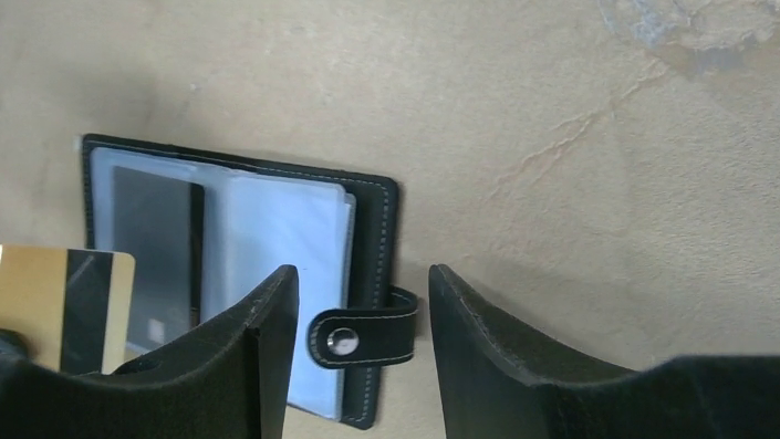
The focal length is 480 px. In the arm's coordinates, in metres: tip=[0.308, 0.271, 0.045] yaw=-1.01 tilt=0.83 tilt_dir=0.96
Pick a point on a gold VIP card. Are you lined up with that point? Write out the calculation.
Gold VIP card: pixel (47, 293)
Going straight down, the gripper lands at: (395, 254)
Gap right in the image ≈ -0.089 m
Gap up in the image ≈ -0.006 m
Image right, in the arm's axes = (cos(yaw), sin(yaw)) = (cos(-1.01), sin(-1.01)) = (0.532, -0.847)
Image up, in the arm's axes = (-sin(yaw), cos(yaw)) = (0.847, 0.532)
Move = gap right × image right + gap up × image up = -0.089 × (0.532, -0.847) + (-0.006) × (0.847, 0.532) = (-0.052, 0.072) m
Target = tip + move = (0.308, 0.271) + (-0.052, 0.072) = (0.256, 0.343) m
Distance to move = √((-0.052)² + 0.072²) = 0.089 m
Lined up (within 0.02 m)? 0.089 ≥ 0.02, so no
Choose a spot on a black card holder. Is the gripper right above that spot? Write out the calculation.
Black card holder: pixel (376, 324)
Going straight down, the gripper lands at: (395, 254)
Gap right in the image ≈ 0.000 m
Gap up in the image ≈ -0.020 m
Image right, in the arm's axes = (cos(yaw), sin(yaw)) = (cos(-1.01), sin(-1.01)) = (0.532, -0.847)
Image up, in the arm's axes = (-sin(yaw), cos(yaw)) = (0.847, 0.532)
Move = gap right × image right + gap up × image up = 0.000 × (0.532, -0.847) + (-0.020) × (0.847, 0.532) = (-0.017, -0.011) m
Target = tip + move = (0.308, 0.271) + (-0.017, -0.011) = (0.291, 0.260) m
Distance to move = √((-0.017)² + (-0.011)²) = 0.02025 m
Lined up (within 0.02 m)? 0.02025 ≥ 0.02, so no
